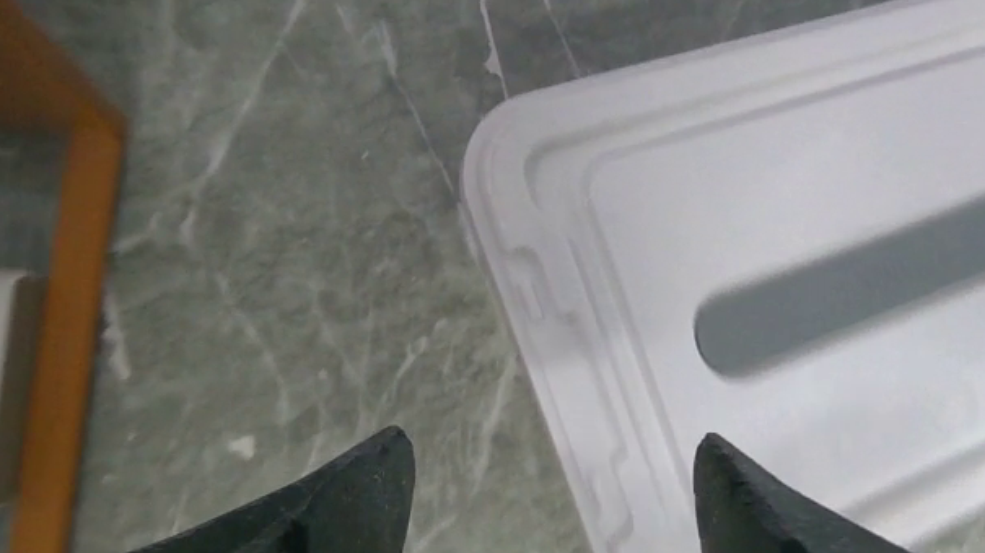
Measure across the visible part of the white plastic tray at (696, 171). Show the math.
True size ≈ 20.8 cm
Edges: (737, 43), (928, 535)
Size in the image = √((928 - 737)² + (535 - 43)²) = 528 px
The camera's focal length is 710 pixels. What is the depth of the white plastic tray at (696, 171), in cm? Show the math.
Depth = focal length · true size / size in the image = 710 · 20.8 / 528 = 28.0 cm
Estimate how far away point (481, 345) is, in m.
0.40
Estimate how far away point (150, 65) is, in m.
0.36
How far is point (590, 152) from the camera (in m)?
0.25
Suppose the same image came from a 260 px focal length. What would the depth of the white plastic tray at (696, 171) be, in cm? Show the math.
Depth = focal length · true size / size in the image = 260 · 20.8 / 528 = 10.2 cm
